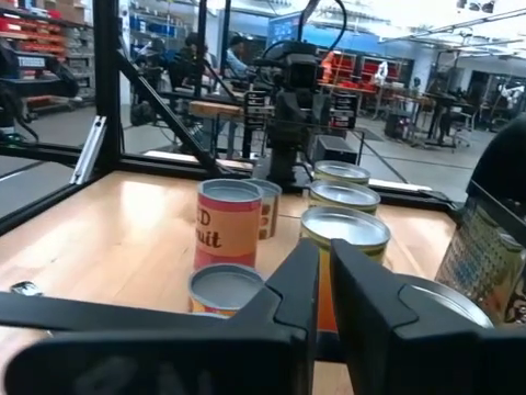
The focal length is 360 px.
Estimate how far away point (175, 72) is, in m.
2.727
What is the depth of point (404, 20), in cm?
521.4
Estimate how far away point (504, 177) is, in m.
0.275
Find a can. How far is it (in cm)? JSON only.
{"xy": [216, 209], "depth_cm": 31.4}
